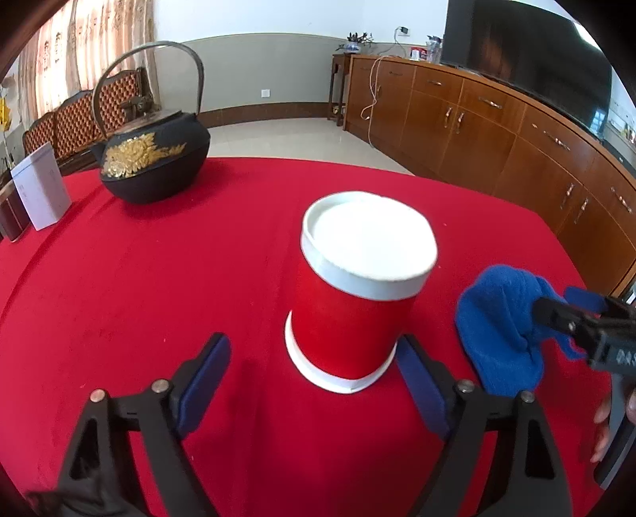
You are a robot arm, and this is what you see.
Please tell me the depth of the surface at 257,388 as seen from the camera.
Roughly 11.8 cm from the viewpoint.

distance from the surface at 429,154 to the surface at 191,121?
Around 140.6 cm.

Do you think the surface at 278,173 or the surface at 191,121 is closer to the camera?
It looks like the surface at 191,121 is nearer.

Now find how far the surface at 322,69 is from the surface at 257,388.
Somewhere around 272.6 cm.

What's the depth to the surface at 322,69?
Estimated at 183.4 cm.

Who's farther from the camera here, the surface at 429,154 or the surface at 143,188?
My answer is the surface at 429,154.

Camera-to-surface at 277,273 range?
Around 17.4 cm.

